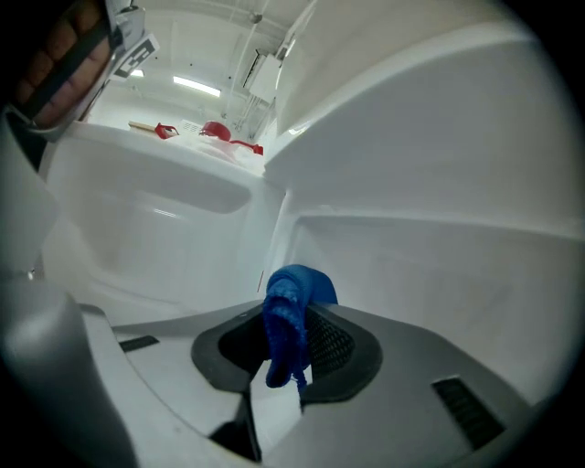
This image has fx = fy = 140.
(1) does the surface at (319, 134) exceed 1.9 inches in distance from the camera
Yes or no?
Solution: Yes.
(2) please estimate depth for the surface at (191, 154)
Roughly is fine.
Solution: 0.10 meters.
